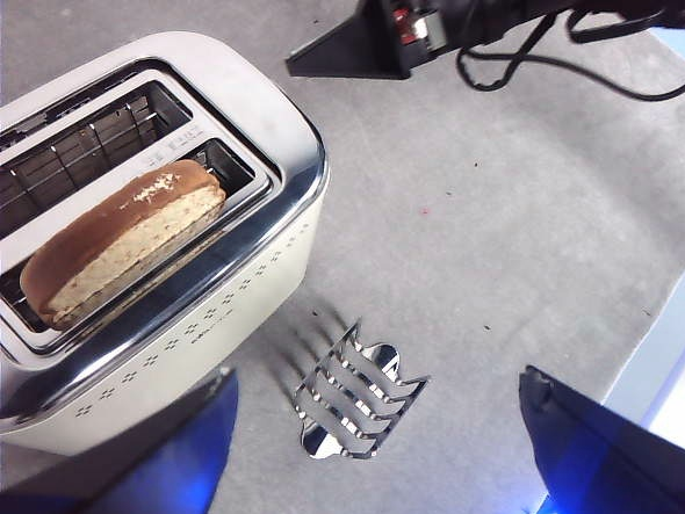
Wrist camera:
Q1. Which half of the picture would contain the toaster, right or left, after a flip that keeps the top and bottom edges where they are?
A1. right

Q2. Suppose someone pokes the toaster so it slides left in the picture; does it go away from the centre or toward the centre of the frame?
A2. away from the centre

